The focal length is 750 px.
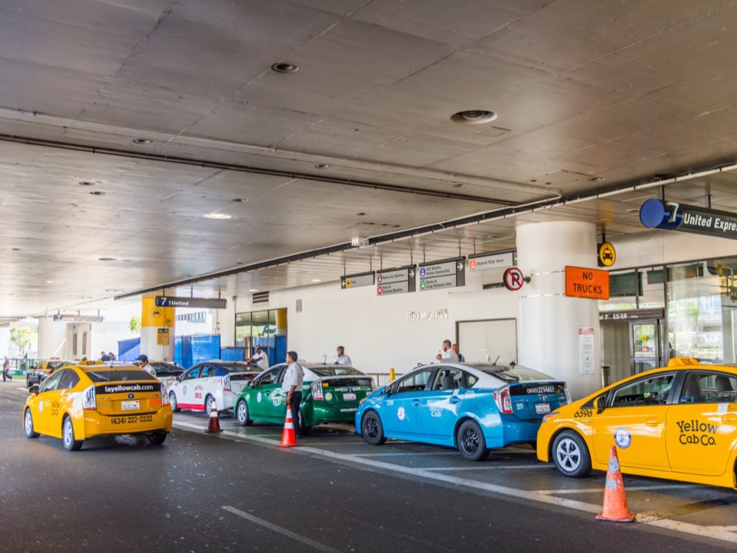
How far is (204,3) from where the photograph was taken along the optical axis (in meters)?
6.75

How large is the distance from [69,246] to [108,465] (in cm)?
1115

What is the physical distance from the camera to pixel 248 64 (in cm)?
820

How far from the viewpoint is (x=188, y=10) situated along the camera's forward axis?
6.87m

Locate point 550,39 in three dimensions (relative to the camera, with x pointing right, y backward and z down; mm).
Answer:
(1827, -7537, -2377)

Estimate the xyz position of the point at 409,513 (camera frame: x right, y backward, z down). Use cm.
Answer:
(45, -828, 261)

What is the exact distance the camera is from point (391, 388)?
1415 centimetres

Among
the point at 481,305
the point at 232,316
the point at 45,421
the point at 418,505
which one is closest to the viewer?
the point at 418,505

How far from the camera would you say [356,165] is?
12394 millimetres

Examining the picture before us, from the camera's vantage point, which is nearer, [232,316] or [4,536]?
[4,536]

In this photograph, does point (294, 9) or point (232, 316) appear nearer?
point (294, 9)

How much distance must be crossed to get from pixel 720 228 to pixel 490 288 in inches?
449

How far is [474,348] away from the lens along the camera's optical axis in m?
24.4

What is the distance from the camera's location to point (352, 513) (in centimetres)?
832

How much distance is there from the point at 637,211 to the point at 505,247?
624cm

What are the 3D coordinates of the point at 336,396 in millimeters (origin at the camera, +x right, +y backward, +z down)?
(-670, -16025, 2544)

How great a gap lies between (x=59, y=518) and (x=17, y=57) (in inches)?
194

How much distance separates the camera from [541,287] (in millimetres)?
16082

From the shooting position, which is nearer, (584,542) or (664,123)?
(584,542)

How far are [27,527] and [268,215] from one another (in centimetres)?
1007

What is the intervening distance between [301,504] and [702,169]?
8.76m

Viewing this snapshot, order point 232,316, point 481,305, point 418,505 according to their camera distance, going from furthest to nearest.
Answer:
point 232,316, point 481,305, point 418,505

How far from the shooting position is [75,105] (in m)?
9.48
